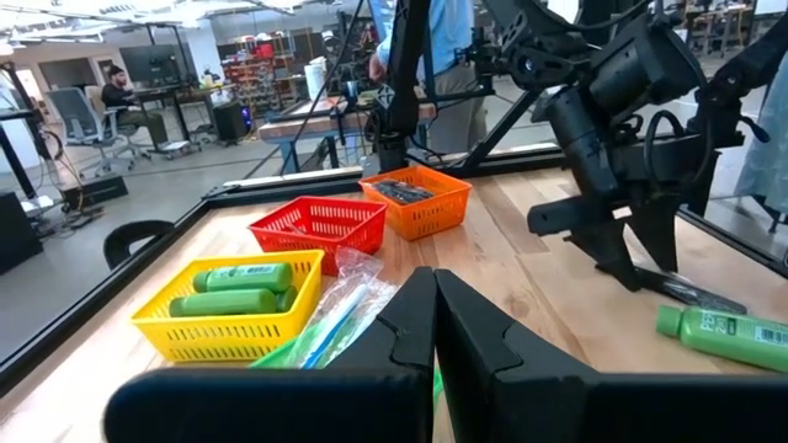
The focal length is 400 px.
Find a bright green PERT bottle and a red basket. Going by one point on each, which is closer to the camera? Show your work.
Bright green PERT bottle: at (745, 339), depth ~ 27.6 cm
Red basket: at (315, 223), depth ~ 58.1 cm
Compare the depths: 27.6 < 58.1
Answer: bright green PERT bottle
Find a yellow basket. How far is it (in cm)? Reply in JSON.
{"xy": [223, 337], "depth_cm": 34.3}
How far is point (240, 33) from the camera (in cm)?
412.5
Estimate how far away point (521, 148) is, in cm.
79.6
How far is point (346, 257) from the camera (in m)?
0.32
